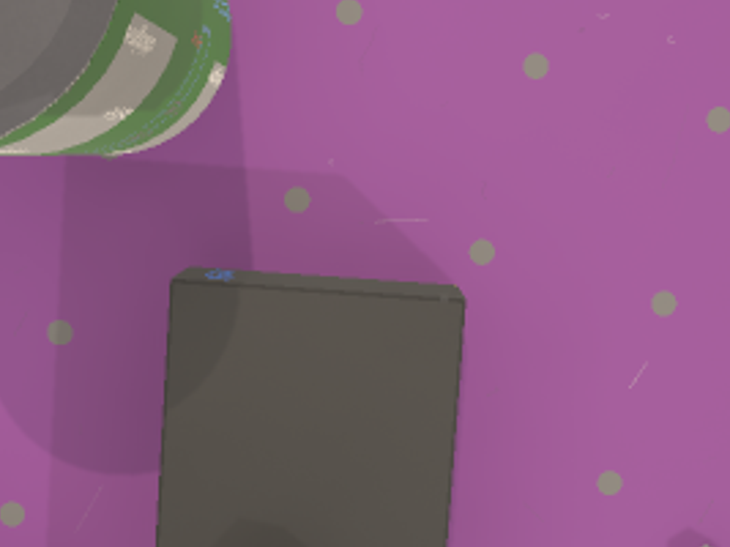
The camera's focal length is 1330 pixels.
(1) Give me the range from the camera to the box @ (323, 477). Report lengths in m.
Solution: Maybe 0.269 meters.
(2) What distance separates the point at (206, 263) from the camera? Report lengths in m.
Solution: I'd say 0.295 meters.
(3) Estimate the real-world distance between the point at (695, 463) and the box @ (323, 477). Report lengths in m.
Solution: About 0.089 meters apart.
(4) The point at (695, 463) — depth? Report lengths in m.
Solution: Depth: 0.299 meters.
(5) What's the camera depth reading for the point at (17, 466)? Report lengths in m.
Solution: 0.299 meters or so.
(6) Looking at this photo, what's the depth of the point at (709, 255)? Report lengths in m.
Solution: Roughly 0.295 meters.
